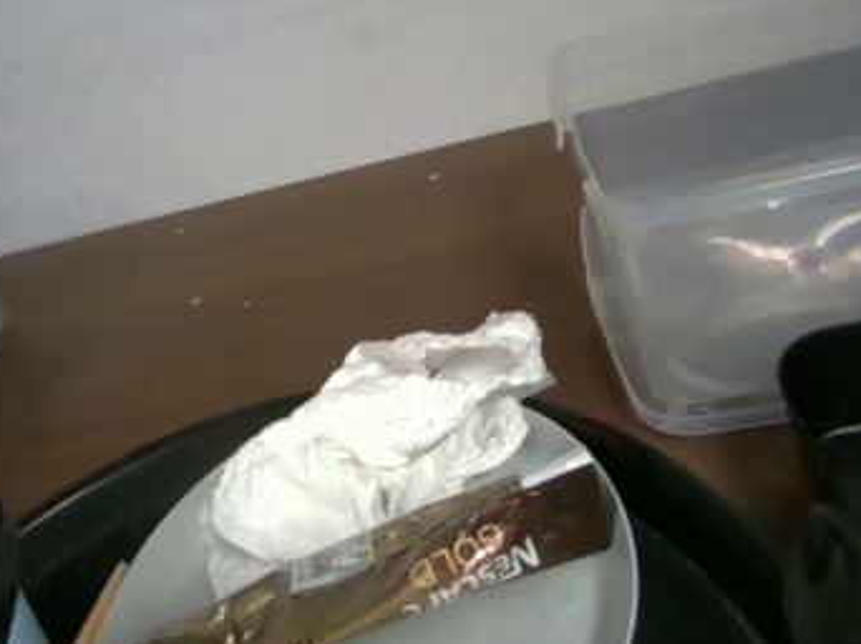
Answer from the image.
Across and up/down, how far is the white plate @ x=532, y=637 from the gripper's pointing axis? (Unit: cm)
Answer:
4.2 to the right, 15.0 down
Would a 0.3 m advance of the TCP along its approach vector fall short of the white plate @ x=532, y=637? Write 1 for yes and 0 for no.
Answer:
0
